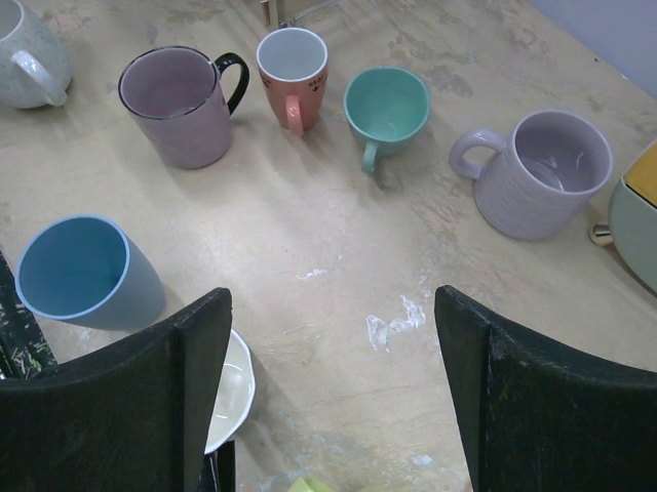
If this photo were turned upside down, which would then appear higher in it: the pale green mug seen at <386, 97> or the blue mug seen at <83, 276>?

The blue mug

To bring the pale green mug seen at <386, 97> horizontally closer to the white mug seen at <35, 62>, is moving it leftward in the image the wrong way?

No

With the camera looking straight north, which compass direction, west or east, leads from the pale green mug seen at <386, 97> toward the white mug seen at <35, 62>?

West

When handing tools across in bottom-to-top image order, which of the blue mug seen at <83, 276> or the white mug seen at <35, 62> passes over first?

The blue mug

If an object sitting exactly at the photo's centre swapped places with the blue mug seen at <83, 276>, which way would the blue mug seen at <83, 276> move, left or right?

Right

